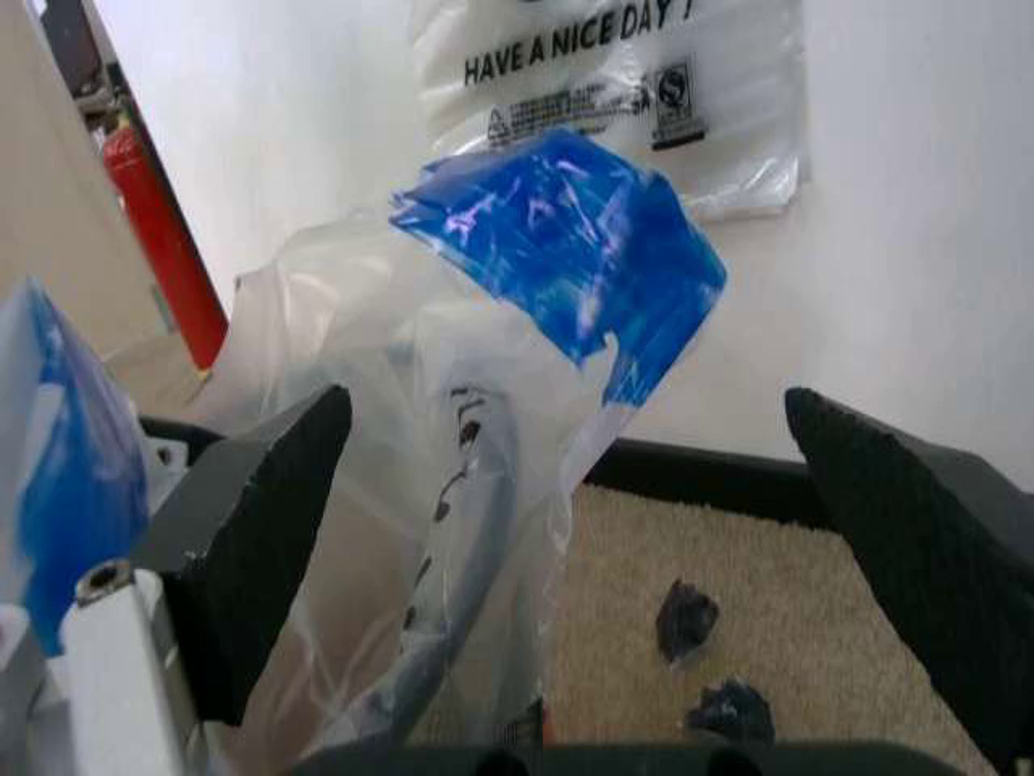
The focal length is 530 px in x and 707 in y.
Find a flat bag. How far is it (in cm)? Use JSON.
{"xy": [630, 83], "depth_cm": 38.3}
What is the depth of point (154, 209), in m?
0.91
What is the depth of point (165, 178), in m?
0.90
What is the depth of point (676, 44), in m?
0.36
